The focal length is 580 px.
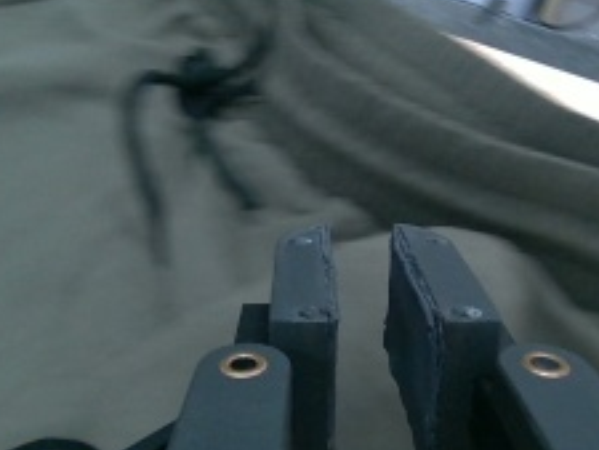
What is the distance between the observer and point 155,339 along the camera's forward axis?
0.21m

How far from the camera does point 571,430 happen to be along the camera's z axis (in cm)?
5.8

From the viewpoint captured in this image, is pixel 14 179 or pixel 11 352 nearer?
pixel 11 352

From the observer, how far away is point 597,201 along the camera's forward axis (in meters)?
0.20

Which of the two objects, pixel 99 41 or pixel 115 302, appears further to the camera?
pixel 99 41

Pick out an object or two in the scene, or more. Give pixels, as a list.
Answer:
- waistband (496, 145)

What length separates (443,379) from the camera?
75mm

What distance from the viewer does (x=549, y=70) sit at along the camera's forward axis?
307 millimetres

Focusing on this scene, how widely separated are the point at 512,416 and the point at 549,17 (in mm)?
1612

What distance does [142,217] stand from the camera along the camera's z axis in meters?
0.25

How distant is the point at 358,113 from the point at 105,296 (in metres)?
0.13

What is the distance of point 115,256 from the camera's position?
23.5 cm

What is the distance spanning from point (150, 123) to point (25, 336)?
11.4 centimetres

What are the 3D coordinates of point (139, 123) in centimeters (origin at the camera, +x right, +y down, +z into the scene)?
(-7.6, -4.8, 27.9)

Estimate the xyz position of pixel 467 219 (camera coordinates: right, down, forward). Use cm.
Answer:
(6.6, -0.2, 22.7)

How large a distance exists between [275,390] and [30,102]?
0.28 m

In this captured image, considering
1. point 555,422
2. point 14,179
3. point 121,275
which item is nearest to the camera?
point 555,422

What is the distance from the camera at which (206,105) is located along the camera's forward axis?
287mm
